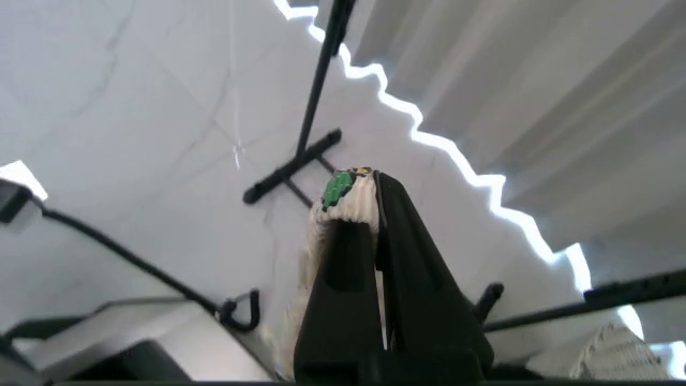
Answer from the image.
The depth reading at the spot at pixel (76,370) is 522 millimeters.
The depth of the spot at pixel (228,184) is 1028 millimeters.
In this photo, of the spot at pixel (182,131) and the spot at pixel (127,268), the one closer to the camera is the spot at pixel (127,268).
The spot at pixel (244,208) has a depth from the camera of 1007 millimeters.
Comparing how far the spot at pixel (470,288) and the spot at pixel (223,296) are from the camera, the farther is the spot at pixel (470,288).
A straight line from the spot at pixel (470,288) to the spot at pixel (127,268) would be 956 millimeters long.
